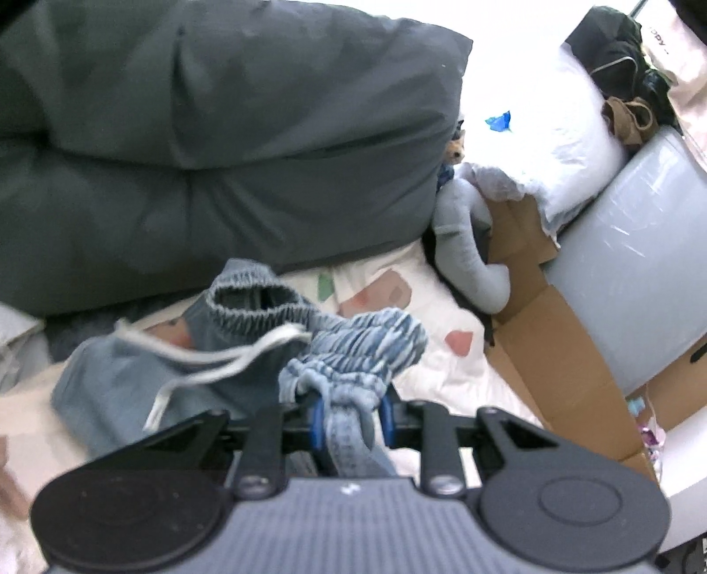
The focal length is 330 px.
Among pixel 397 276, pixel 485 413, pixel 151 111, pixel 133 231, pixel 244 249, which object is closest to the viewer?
pixel 485 413

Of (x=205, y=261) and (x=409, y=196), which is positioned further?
(x=409, y=196)

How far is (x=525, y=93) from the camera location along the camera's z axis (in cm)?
57.0

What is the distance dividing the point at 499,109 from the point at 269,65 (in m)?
0.632

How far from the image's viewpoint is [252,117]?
0.299m

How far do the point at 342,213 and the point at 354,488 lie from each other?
0.457 m

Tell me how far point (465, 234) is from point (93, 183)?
59.8cm

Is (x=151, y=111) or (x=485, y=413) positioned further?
(x=151, y=111)

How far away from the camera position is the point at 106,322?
1.136 ft

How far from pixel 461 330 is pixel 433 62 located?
0.478m

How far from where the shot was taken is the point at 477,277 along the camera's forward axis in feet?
2.043

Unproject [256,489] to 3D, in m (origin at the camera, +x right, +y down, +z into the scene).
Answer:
(-0.020, 0.039, 0.060)

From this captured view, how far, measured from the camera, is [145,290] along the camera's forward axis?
0.349m

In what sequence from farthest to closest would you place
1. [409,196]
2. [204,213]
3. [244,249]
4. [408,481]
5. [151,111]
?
[409,196]
[244,249]
[204,213]
[151,111]
[408,481]

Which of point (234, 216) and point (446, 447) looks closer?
point (446, 447)

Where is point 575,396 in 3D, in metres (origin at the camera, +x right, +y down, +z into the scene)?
(0.604, 0.240, 0.698)

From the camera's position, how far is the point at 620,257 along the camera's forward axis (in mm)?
596

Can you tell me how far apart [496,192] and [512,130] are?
17.5 cm

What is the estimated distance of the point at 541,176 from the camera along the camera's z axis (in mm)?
588

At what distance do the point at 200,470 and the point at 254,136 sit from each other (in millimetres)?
343

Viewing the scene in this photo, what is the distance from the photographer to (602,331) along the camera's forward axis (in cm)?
66.7

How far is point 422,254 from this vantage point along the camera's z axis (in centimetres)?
68.8

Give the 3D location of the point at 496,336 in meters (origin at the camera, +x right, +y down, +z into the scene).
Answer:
(0.414, 0.083, 0.856)
